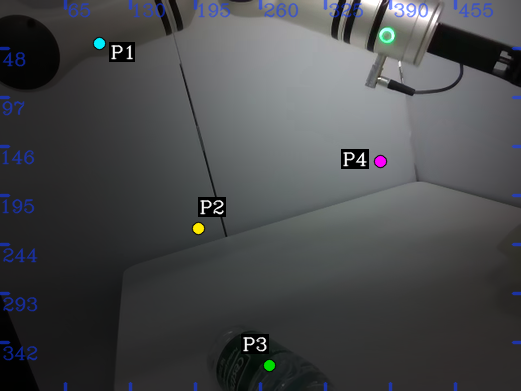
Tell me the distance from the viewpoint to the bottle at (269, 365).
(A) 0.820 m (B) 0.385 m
B
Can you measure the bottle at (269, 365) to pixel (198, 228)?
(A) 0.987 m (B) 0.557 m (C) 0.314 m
B
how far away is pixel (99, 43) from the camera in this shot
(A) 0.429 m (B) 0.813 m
A
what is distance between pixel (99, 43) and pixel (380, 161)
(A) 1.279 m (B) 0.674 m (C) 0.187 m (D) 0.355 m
B
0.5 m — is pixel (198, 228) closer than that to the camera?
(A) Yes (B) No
B
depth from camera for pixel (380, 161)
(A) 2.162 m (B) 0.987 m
B
